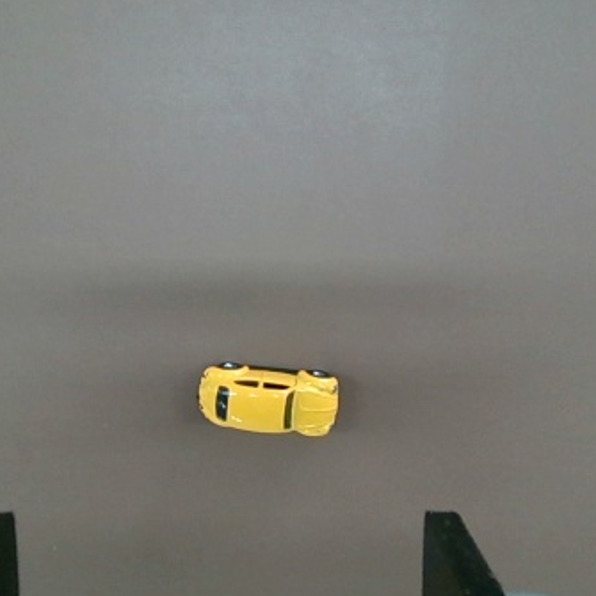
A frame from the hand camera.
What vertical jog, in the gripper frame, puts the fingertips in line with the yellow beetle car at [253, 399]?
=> down 0.065 m
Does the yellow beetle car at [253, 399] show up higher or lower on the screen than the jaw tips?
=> higher
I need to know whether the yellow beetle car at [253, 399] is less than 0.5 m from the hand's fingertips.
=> yep
